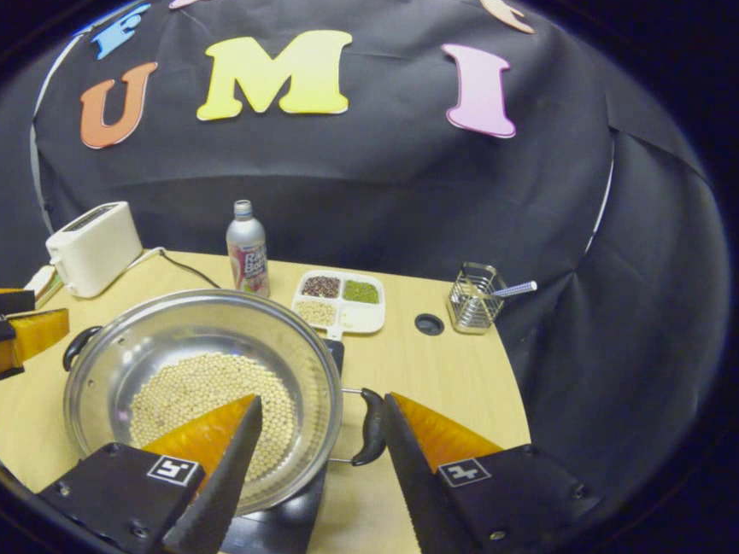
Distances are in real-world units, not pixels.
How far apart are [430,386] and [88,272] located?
687 mm

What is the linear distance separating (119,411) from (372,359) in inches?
13.51

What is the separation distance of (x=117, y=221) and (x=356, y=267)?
61.9 cm

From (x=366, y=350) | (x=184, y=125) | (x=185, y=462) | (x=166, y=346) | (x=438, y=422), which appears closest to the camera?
(x=185, y=462)

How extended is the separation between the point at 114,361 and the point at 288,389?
0.667 ft

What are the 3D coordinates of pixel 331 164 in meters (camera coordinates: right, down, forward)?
(-0.073, -0.282, 0.564)

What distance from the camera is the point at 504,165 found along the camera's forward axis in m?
0.548

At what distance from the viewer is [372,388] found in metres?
0.346

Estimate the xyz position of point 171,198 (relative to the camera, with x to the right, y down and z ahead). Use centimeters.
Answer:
(-50.5, -25.1, 57.0)

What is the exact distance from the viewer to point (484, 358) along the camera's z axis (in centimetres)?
41.9

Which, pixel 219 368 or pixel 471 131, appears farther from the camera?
pixel 471 131

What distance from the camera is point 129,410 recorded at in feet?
0.570

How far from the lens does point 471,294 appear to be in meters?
0.426

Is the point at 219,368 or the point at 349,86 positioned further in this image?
the point at 349,86

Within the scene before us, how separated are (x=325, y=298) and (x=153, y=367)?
1.042 feet

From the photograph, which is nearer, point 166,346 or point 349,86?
point 166,346

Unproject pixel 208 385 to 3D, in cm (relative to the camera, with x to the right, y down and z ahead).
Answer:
(-16.7, 13.0, 23.9)

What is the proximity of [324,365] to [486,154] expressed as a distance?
60.2 centimetres

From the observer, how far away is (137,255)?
528 mm

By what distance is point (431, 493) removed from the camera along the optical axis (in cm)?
6.3

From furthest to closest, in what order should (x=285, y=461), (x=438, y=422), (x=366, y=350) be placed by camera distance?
(x=366, y=350)
(x=285, y=461)
(x=438, y=422)

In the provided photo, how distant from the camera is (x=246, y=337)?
28.2cm

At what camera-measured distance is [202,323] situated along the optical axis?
0.274m
